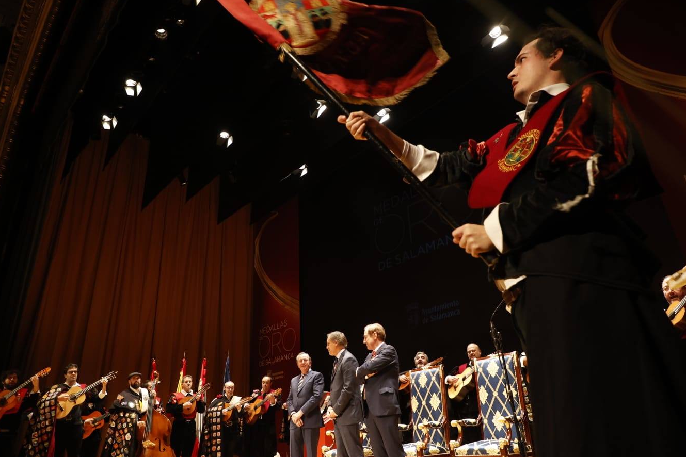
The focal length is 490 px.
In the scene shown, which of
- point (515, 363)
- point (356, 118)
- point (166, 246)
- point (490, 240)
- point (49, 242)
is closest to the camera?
point (490, 240)

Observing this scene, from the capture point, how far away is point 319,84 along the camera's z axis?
142 centimetres

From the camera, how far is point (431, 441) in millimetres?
4439

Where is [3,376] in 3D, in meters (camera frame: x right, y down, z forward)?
(-4.68, 2.04, 6.80)

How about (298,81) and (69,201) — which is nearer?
(298,81)

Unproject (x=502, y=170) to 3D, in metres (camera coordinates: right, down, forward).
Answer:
(0.39, -0.14, 1.19)

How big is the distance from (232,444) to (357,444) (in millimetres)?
3826

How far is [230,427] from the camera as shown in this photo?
303 inches

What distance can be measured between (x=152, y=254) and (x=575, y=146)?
10.8 metres

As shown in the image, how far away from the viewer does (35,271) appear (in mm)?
9012

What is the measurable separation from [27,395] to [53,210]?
389cm

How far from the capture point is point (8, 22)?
6.16 metres

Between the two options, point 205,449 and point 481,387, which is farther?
point 205,449

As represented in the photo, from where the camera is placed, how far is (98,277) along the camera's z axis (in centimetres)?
979

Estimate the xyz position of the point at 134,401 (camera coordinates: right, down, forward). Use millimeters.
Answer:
(-2914, 2420, 6878)

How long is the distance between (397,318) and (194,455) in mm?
3822

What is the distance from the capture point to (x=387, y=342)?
782 centimetres

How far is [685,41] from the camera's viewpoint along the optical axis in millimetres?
4665

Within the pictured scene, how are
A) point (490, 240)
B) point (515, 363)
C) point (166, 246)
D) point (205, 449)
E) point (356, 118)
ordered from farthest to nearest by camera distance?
point (166, 246) > point (205, 449) > point (515, 363) > point (356, 118) > point (490, 240)

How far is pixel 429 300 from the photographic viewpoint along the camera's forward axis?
23.8 feet

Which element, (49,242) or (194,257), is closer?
(49,242)

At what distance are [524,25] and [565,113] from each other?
18.2 feet

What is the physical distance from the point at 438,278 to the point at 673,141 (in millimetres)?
3453
